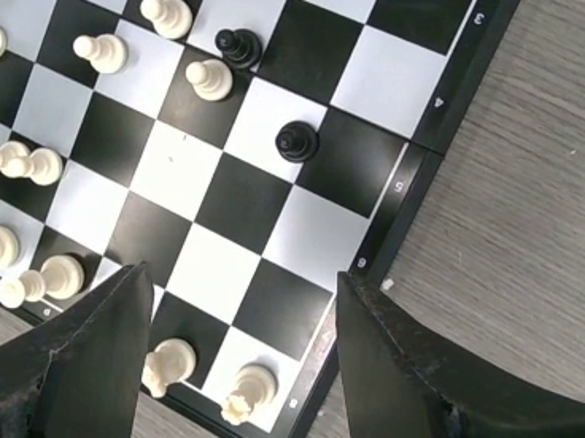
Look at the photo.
Q1. Starting a slow upward pan at the bottom of the picture, which would a viewer see before the other: the white pawn at (170, 15) or the square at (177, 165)?
A1. The square.

Q2. If rows were numbered upward starting from the bottom edge, which of the small cream-white plastic pawn at (170, 364) or the square would be in a lower-numbered row?
A2. The small cream-white plastic pawn.

Q3. If the photo is cropped starting at the upper edge, would the white pawn at (170, 15) be removed before the small cream-white plastic pawn at (170, 364)?
A3. Yes.

Q4. If the square had to be moved to sit on the centre marker, should it go left or right?
A4. Right.

Q5. Which side of the frame should the arm head for if it wants to avoid the square: left or right?
A5. Right.

